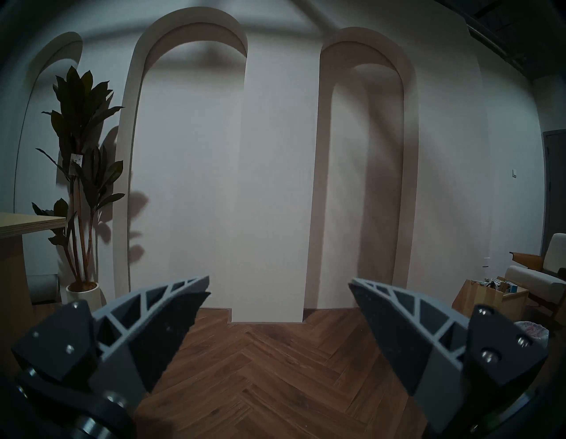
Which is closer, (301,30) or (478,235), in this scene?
(301,30)

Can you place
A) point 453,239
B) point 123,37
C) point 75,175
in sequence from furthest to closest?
point 453,239, point 123,37, point 75,175

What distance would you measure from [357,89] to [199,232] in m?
1.645

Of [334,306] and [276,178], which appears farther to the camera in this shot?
[334,306]

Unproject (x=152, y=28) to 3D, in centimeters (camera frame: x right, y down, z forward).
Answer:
(-91.4, -137.6, 122.6)

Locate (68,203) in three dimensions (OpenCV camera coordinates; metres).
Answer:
(-1.444, -0.116, 1.228)

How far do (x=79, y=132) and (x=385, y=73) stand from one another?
225.8cm

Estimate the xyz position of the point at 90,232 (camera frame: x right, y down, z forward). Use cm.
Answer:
(-118.4, 7.6, 118.4)

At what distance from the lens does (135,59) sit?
4.075ft

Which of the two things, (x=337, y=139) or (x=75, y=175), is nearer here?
(x=75, y=175)

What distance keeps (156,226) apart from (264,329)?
40.58 inches

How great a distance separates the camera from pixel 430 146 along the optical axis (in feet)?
4.894

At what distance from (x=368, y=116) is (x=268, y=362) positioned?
181.7 centimetres

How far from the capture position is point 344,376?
3.113ft

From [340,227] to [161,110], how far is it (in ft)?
5.198

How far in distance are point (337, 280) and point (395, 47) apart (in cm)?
191.8

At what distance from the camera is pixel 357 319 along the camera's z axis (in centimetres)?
150.7

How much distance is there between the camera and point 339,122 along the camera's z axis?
1598 mm

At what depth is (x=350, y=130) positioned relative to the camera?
1611mm

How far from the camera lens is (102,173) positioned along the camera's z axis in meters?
1.186

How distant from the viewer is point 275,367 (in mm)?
1003

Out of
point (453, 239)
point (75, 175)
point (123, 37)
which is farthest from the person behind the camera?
point (453, 239)

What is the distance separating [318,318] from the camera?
4.987ft
